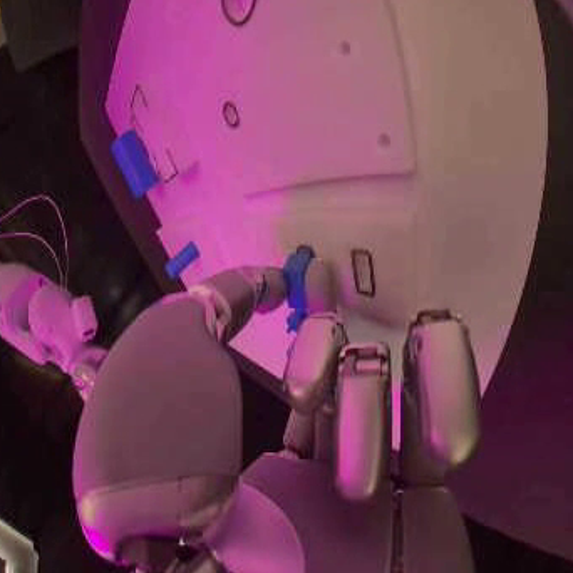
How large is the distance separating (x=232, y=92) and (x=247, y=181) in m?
0.044

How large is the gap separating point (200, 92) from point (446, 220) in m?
0.146

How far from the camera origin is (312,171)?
0.104 meters

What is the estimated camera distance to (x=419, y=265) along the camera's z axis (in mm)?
96

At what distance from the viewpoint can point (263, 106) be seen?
0.101m

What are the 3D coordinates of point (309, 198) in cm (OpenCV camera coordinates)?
(1.2, -3.8, 12.0)

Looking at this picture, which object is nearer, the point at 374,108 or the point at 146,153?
the point at 374,108

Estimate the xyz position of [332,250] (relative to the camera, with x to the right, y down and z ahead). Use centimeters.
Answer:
(2.5, -1.6, 12.4)

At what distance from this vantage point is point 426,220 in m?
0.085

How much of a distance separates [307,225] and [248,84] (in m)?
0.068

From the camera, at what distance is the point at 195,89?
12.2cm

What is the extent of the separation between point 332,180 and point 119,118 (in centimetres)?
28.2

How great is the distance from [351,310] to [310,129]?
8.5cm

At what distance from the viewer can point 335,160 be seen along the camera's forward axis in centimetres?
9.4

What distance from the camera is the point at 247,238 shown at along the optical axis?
175 millimetres

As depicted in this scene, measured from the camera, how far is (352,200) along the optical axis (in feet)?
0.340

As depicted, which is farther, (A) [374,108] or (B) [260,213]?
(B) [260,213]

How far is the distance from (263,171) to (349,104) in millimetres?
59

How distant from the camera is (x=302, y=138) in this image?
0.098m

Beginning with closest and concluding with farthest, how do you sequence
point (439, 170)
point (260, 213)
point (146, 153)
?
1. point (439, 170)
2. point (260, 213)
3. point (146, 153)

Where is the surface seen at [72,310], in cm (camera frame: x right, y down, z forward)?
(-32.8, 1.7, 25.5)

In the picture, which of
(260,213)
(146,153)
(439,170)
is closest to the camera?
(439,170)

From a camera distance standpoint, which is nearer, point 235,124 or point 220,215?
point 235,124
